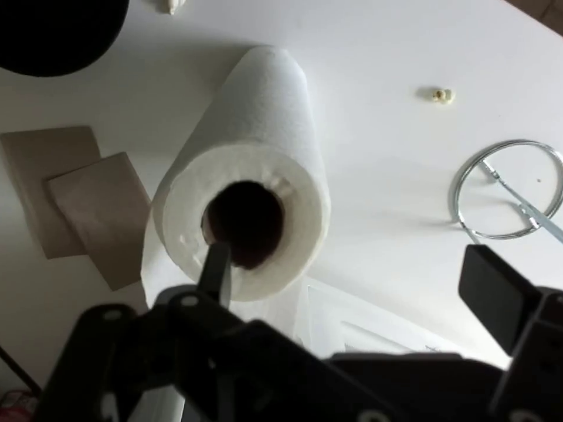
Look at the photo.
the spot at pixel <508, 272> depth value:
14 cm.
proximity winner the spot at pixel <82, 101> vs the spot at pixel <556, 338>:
The spot at pixel <556, 338>.
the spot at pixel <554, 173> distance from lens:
49 cm.
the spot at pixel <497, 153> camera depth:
48 cm.
